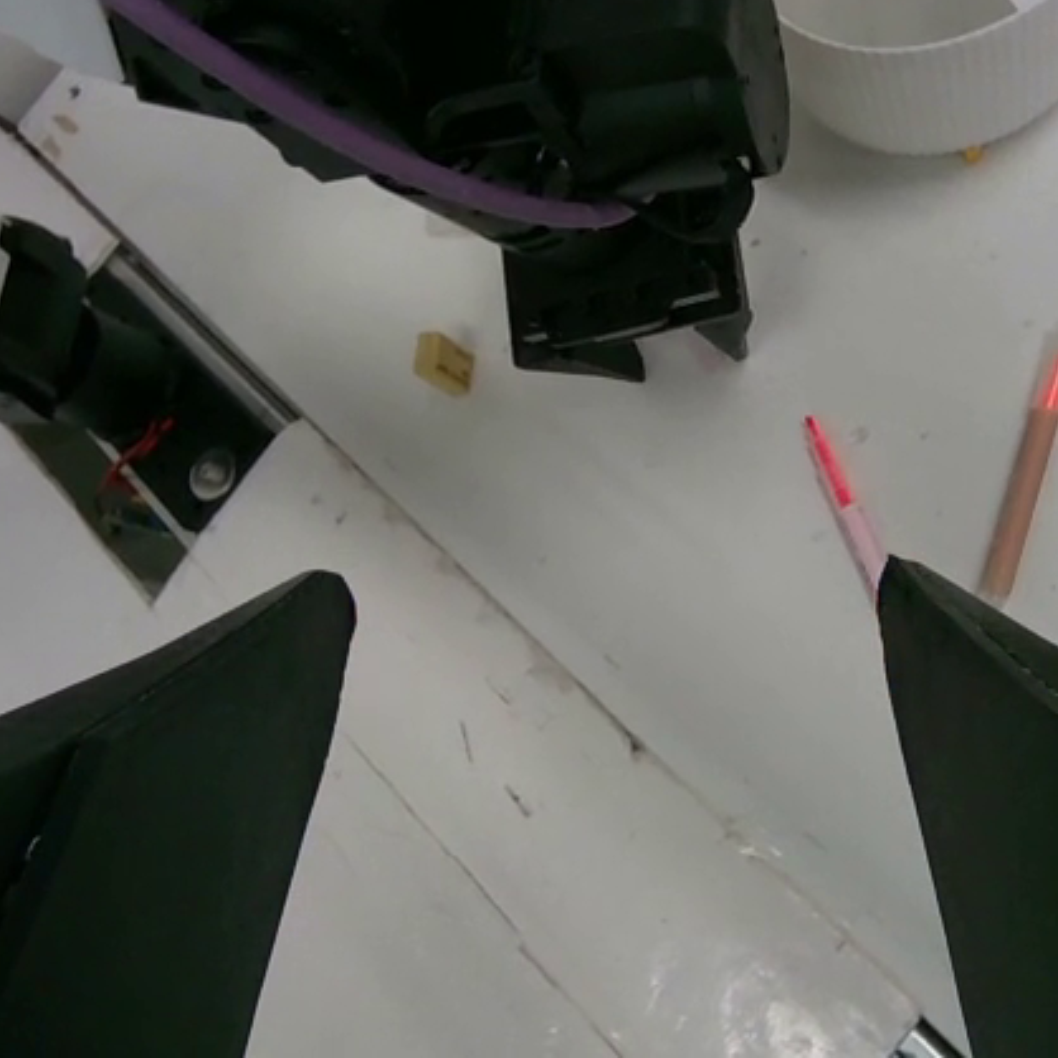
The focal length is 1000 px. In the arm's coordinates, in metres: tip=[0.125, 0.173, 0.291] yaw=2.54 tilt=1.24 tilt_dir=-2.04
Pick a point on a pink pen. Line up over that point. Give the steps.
Pink pen: at (854, 520)
Going straight down, the gripper lands at: (878, 724)
Error right in the image ~ -0.002 m
Error up in the image ~ 0.080 m
Image right, in the arm's axes = (cos(yaw), sin(yaw)) = (cos(2.54), sin(2.54)) = (-0.824, 0.566)
Image up, in the arm's axes = (-sin(yaw), cos(yaw)) = (-0.566, -0.824)
Move = error right * image right + error up * image up = -0.002 * (-0.824, 0.566) + 0.080 * (-0.566, -0.824) = (-0.044, -0.067) m
Target = tip + move = (0.125, 0.173) + (-0.044, -0.067) = (0.081, 0.106) m
Distance to move = sqrt((-0.044)**2 + (-0.067)**2) = 0.080 m
Already lined up (within 0.02 m)? 0.080 >= 0.02, so no
